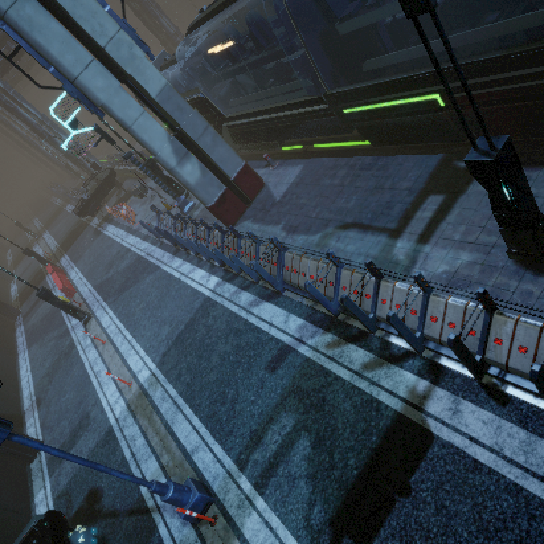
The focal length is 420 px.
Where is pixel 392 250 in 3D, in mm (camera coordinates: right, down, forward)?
(2810, -470, 9717)

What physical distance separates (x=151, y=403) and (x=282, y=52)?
1071cm

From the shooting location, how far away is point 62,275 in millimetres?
27510

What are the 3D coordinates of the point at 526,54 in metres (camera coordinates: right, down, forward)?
(4.45, -3.76, 7.39)

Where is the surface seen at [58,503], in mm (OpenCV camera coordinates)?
(-6362, 6976, 12666)

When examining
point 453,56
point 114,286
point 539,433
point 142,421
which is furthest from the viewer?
point 114,286

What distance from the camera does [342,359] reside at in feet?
28.7

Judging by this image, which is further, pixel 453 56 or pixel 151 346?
pixel 151 346

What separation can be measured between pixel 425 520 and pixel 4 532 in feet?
39.5

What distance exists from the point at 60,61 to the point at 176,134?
3589 millimetres

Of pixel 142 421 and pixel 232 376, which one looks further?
pixel 142 421

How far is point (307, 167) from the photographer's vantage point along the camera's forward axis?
15.0 m

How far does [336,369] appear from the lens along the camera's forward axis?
342 inches

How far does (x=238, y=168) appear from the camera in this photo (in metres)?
15.7

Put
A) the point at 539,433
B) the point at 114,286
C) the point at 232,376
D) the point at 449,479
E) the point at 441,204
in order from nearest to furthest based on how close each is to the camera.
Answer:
the point at 539,433, the point at 449,479, the point at 441,204, the point at 232,376, the point at 114,286

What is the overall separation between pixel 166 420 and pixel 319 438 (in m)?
5.41

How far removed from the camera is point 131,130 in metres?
13.7

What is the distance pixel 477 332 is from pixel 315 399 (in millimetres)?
3535

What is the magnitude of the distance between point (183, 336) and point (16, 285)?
3114 cm

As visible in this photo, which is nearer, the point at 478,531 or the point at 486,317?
the point at 478,531

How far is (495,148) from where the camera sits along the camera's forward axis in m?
5.87

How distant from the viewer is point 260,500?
798cm

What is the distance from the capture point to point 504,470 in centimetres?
561
